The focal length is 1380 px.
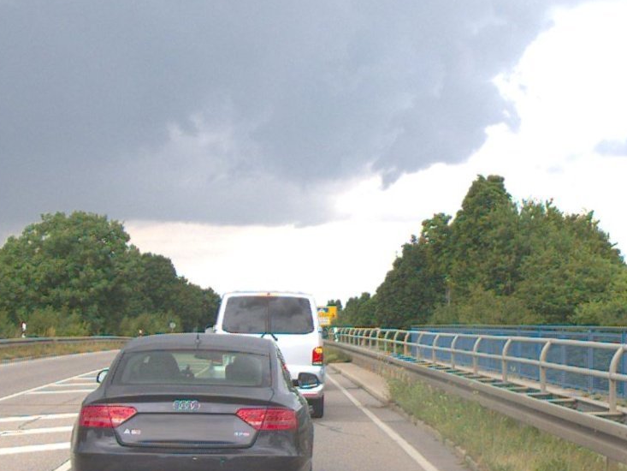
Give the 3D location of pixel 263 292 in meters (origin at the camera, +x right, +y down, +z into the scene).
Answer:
(-0.80, 0.87, 21.85)

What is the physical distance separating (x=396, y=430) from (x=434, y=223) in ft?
138

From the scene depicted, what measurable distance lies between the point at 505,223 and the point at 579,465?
4604 centimetres

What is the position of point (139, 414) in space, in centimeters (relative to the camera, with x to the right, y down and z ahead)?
(-121, 119, 954)

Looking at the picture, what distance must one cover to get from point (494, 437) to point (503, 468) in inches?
92.6

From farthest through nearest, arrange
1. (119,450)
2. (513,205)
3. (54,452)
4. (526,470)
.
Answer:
1. (513,205)
2. (54,452)
3. (526,470)
4. (119,450)

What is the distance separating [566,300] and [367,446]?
121 ft

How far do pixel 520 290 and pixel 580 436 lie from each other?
42.3 meters

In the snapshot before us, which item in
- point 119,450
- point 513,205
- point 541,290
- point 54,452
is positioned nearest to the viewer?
point 119,450

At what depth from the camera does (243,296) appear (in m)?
21.8

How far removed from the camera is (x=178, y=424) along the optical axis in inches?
377

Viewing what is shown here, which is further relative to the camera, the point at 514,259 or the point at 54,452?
the point at 514,259

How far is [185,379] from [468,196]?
51354 mm

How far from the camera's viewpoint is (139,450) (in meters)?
9.49

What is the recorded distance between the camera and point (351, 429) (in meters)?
19.8

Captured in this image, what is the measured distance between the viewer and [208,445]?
9527mm

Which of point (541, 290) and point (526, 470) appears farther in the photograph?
point (541, 290)

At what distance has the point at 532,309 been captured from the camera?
174 feet

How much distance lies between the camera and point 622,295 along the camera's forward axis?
5331 cm

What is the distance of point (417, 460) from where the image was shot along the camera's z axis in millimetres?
15419

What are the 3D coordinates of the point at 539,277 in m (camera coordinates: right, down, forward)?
(8.94, 1.59, 54.72)

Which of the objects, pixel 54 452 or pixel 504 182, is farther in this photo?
pixel 504 182

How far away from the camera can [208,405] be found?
9557 millimetres
